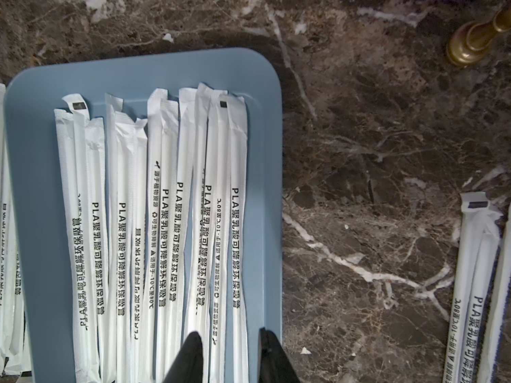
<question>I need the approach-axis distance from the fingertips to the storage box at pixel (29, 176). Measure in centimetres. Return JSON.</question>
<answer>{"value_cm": 9.1}</answer>
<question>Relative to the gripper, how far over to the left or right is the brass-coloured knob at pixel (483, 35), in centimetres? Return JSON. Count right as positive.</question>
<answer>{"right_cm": 16.2}</answer>
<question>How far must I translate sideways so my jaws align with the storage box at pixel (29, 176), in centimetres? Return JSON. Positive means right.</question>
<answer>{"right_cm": -14.3}</answer>
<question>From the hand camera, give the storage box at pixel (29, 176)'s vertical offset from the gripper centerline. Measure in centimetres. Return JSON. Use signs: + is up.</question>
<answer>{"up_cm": 3.5}</answer>
